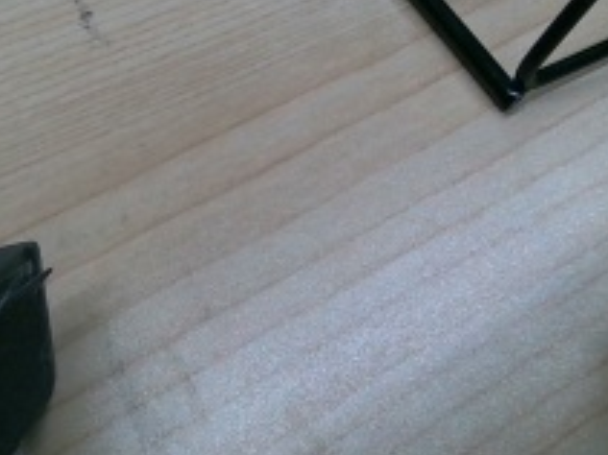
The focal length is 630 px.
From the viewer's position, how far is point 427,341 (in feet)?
0.329

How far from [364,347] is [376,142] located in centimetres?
3.9

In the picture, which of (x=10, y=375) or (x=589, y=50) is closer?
(x=10, y=375)

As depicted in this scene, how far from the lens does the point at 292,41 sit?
0.128 m

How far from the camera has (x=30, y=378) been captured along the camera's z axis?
0.268 ft

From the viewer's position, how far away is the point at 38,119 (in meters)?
0.118

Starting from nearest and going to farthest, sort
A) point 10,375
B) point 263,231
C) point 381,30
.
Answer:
1. point 10,375
2. point 263,231
3. point 381,30

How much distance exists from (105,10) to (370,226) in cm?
7.4

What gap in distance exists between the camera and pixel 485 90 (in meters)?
0.122

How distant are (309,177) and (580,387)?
0.184 ft

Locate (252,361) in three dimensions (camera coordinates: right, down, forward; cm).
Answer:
(-0.8, 2.1, 9.8)

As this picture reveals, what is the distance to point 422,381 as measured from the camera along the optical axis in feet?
0.320

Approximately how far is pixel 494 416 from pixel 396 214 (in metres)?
0.037

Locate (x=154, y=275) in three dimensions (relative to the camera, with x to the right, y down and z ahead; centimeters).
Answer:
(-2.5, 0.8, 10.4)

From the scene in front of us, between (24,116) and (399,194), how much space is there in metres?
0.073

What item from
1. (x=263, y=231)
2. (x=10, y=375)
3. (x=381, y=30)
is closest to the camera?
(x=10, y=375)

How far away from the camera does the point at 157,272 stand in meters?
0.105

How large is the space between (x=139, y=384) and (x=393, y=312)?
42 millimetres

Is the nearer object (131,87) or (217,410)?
(217,410)

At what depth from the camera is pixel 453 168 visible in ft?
0.376

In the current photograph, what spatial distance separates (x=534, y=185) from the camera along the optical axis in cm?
11.3

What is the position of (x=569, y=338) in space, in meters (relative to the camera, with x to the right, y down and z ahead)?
(0.042, 0.018, 0.101)

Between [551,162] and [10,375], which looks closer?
[10,375]
